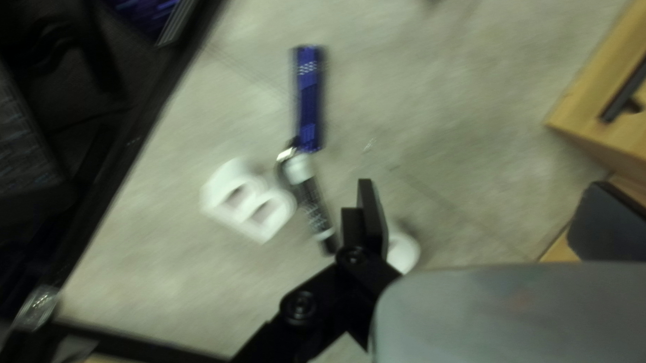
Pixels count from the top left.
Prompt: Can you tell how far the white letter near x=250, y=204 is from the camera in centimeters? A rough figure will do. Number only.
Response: 30

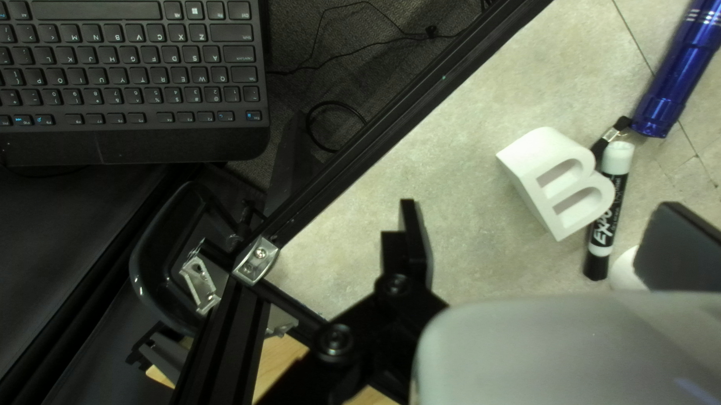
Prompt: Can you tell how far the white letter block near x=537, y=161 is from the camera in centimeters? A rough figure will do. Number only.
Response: 26

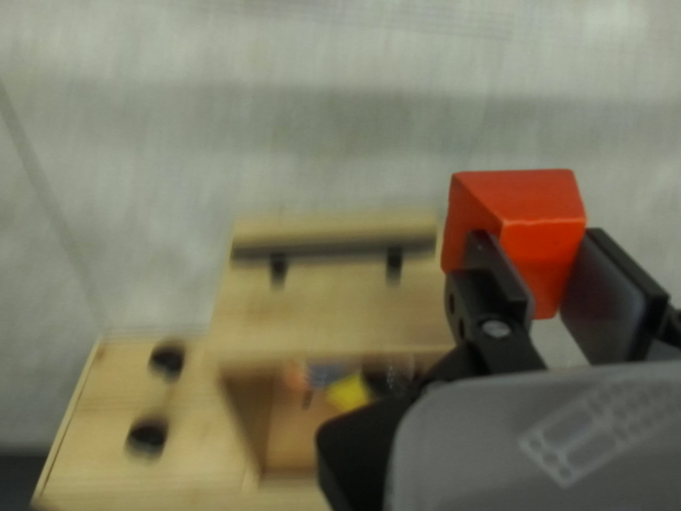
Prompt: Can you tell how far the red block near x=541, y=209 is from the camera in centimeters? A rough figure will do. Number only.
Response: 15

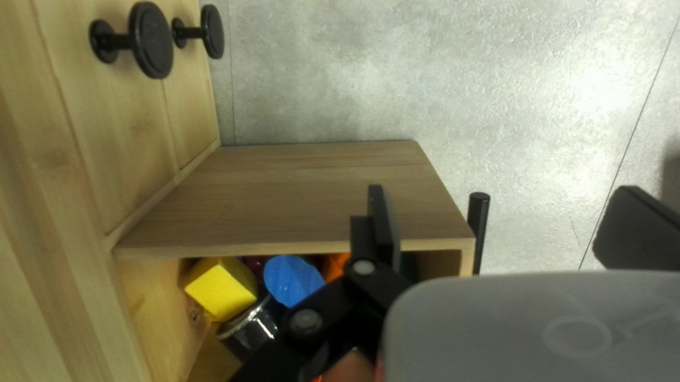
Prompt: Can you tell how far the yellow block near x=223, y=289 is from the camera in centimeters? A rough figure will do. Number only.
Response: 26

